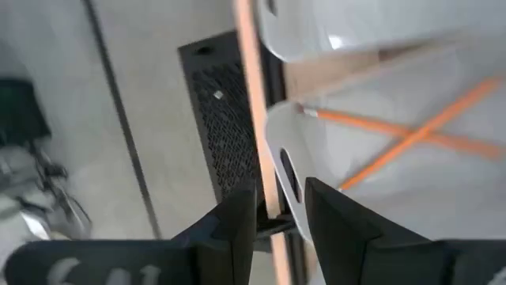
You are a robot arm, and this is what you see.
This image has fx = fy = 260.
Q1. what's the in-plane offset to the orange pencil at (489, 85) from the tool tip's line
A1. 18.6 centimetres to the right, 2.9 centimetres up

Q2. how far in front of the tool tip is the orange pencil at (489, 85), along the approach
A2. approx. 12.2 centimetres

